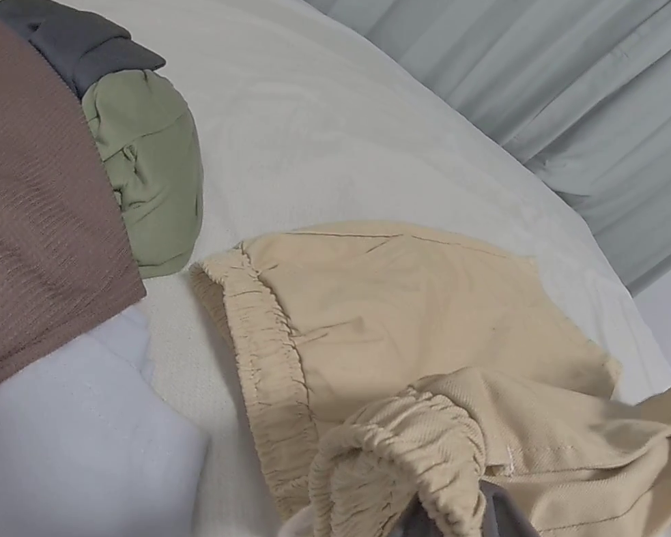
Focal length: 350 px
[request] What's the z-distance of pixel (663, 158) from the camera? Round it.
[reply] 109 cm
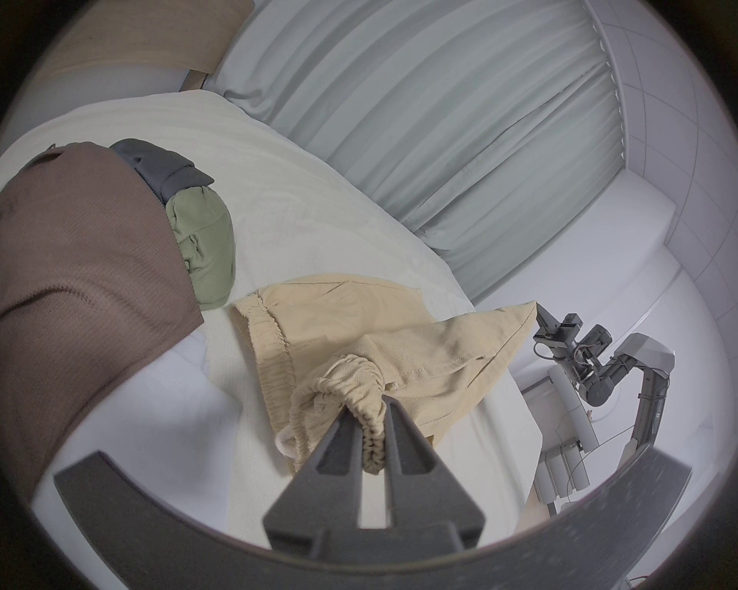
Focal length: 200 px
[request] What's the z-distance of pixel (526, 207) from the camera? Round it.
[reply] 130 cm
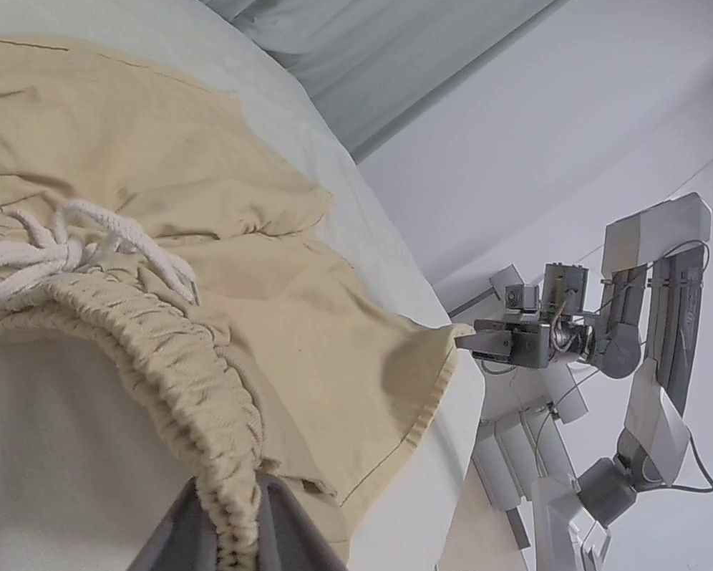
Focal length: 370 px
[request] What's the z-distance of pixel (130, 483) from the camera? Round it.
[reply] 12 cm
